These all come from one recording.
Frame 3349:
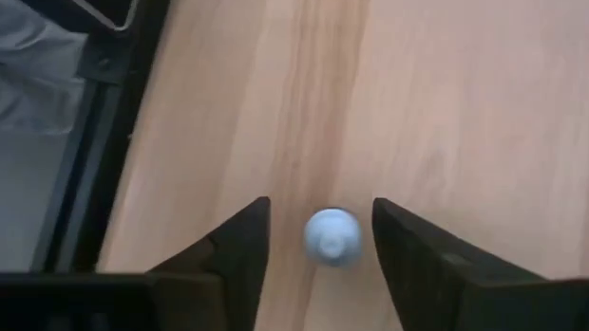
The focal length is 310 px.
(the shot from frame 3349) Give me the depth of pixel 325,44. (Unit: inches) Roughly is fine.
5
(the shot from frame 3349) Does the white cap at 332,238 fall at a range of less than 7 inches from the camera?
Yes
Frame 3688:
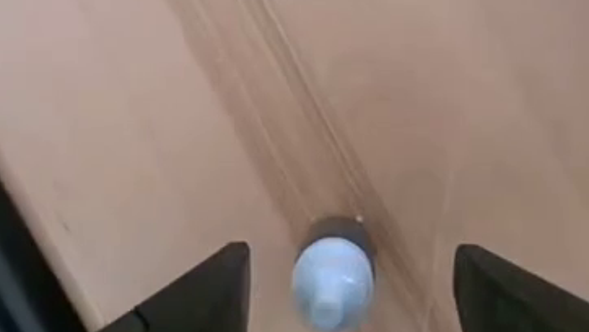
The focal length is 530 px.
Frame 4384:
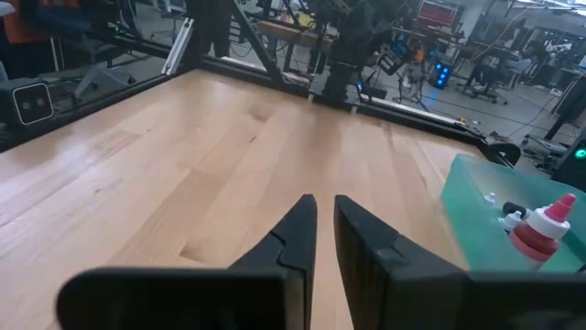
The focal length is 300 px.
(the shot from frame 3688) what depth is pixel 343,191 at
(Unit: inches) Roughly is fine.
5
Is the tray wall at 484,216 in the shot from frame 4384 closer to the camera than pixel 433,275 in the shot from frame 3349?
No
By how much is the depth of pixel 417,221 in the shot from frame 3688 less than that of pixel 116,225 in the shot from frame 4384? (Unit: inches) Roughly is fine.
5
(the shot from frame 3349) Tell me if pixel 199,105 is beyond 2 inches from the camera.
Yes
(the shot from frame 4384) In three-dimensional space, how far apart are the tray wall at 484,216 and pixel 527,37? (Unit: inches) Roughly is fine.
175
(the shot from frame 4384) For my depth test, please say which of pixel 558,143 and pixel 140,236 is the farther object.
pixel 558,143
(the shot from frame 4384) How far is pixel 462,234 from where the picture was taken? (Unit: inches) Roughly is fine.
14
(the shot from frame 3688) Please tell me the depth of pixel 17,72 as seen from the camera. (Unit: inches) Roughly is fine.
6
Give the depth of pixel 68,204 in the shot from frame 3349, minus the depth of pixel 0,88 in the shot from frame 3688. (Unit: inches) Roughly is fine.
-1
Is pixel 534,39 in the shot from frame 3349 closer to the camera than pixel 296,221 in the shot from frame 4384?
No
